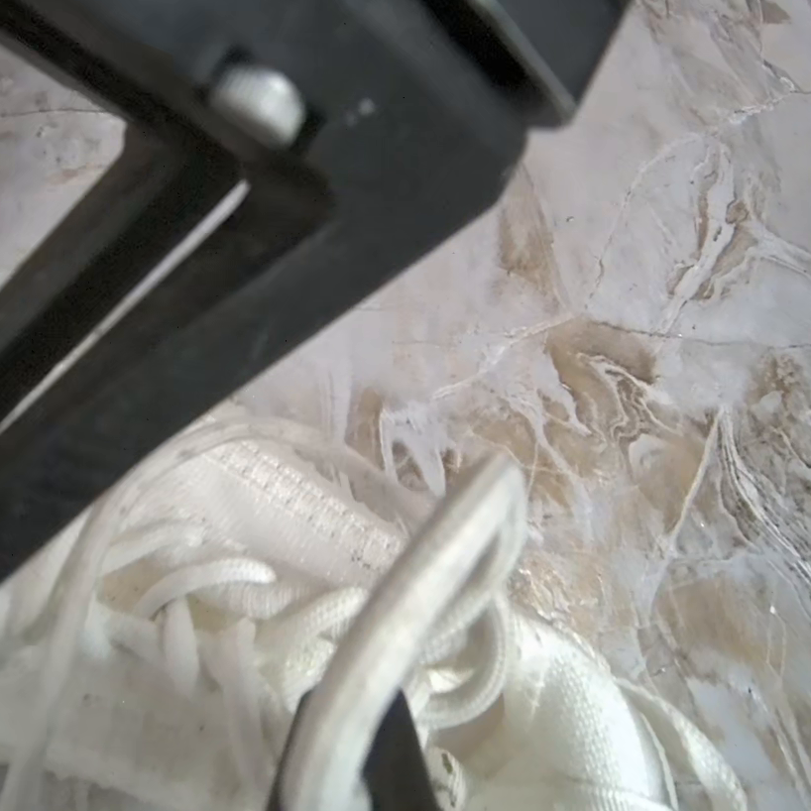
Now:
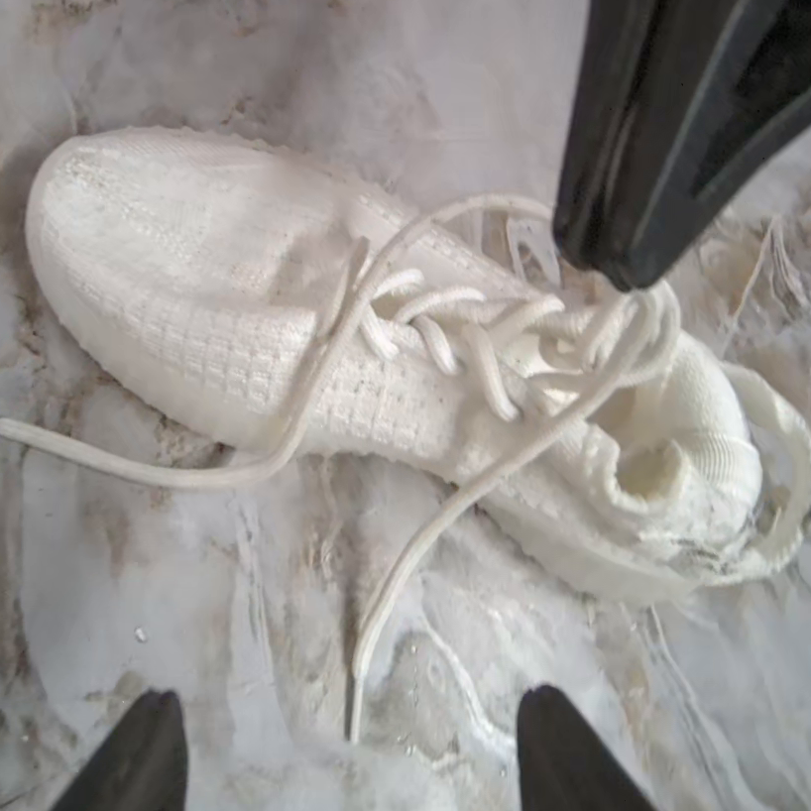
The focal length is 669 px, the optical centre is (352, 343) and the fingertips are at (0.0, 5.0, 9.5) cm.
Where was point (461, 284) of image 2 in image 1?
[252, 545]
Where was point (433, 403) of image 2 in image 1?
[190, 731]
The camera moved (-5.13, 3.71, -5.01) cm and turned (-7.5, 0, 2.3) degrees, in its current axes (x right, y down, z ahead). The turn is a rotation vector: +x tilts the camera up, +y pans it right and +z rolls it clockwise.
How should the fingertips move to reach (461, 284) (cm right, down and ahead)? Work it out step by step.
In image 1: (252, 545)
Lens distortion: small
Without the rotation = (252, 545) rotated by (7.5, 0, -2.3) degrees = (261, 456)
Parallax in x = 261 - 461 = -200 px
Pixels from centre = 261 - 352 = -91 px
Depth = (focal length * move right - pixels from centre * move ahead) / parallax = (669 * (-5.13) - (-91) * (-5.01)) / (-200) = (-3431.97 - 455.91) / (-200) = -3887.88 / (-200) = 19.4 cm
Right of the camera = (x - centre x) * depth / focal length = (461 - 352) * 19.4 / 669 = 3.2 cm
Down from the camera = (y - centre y) * depth / focal length = (284 - 343) * 19.4 / 669 = -1.7 cm
Offset = (right, down, depth) - fingertips = (3.2, -1.7, 19.4) - (0.0, 5.0, 9.5) = (3.2, -6.7, 9.9) cm
Is that point where the fingertips would close? no
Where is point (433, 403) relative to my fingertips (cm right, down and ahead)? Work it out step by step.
In image 1: (190, 731)
Lens distortion: small
Without the rotation = (190, 731) rotated by (7.5, 0, -2.3) degrees = (213, 627)
Parallax in y = 627 - 403 = 224 px
Pixels from centre = 627 - 343 = 284 px
Depth = (focal length * move down - pixels from centre * move ahead) / parallax = (669 * 3.71 - 284 * (-5.01)) / 224 = (2481.99 - (-1422.84)) / 224 = 3904.83 / 224 = 17.4 cm
Right of the camera: about 2.1 cm
Down from the camera: about 1.4 cm
Offset = (right, down, depth) - fingertips = (2.1, 1.4, 17.4) - (0.0, 5.0, 9.5) = (2.1, -3.6, 7.9) cm
Is that point where the fingertips would close? no
